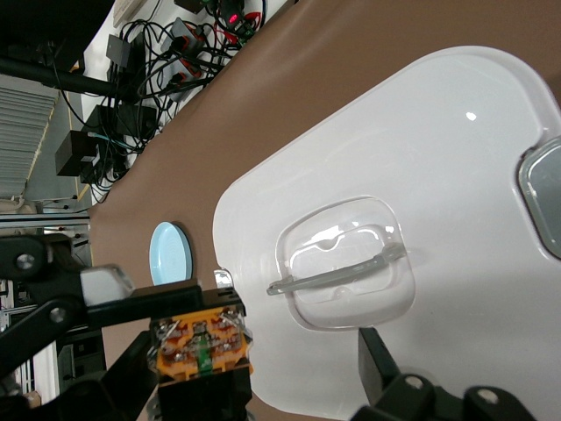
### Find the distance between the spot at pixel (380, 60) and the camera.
About 0.407 m.

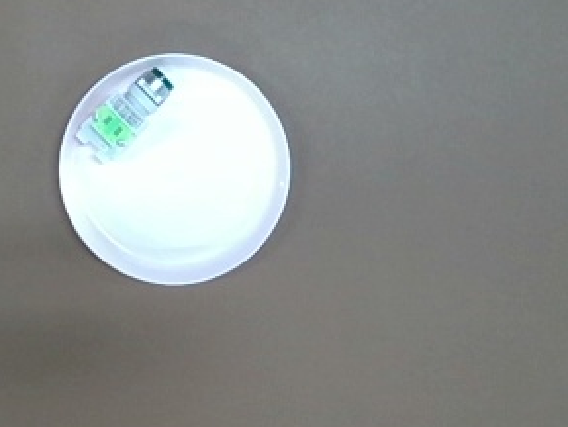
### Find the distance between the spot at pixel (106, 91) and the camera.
About 0.585 m.

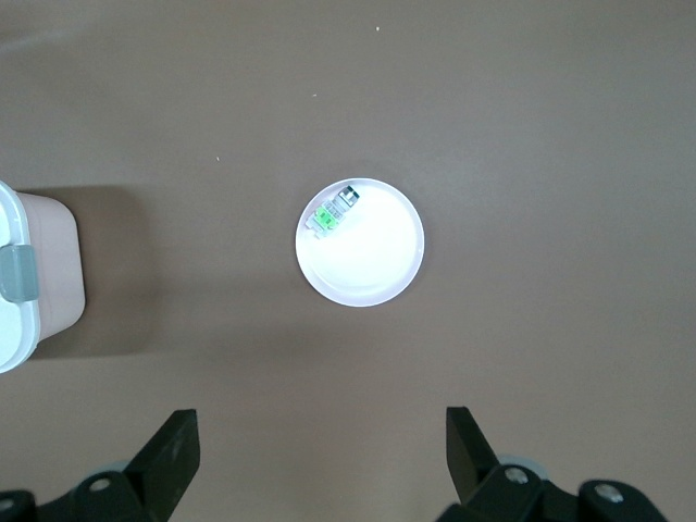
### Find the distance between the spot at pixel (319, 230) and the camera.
About 0.595 m.

